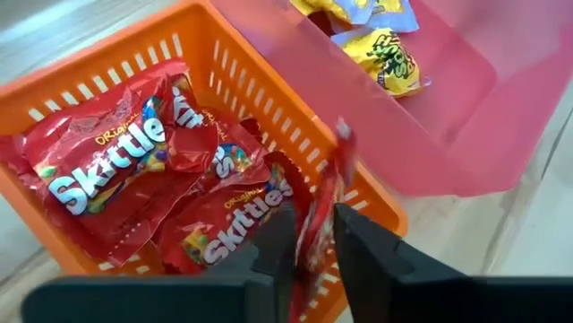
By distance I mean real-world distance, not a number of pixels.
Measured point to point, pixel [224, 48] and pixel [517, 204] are 9 in apart.
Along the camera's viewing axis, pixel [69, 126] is 5 in out.
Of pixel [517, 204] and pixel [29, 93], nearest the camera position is pixel [29, 93].
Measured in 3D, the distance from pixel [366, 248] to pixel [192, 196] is 4 in.
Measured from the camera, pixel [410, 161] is 6 in away.
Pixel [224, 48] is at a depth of 6 in.
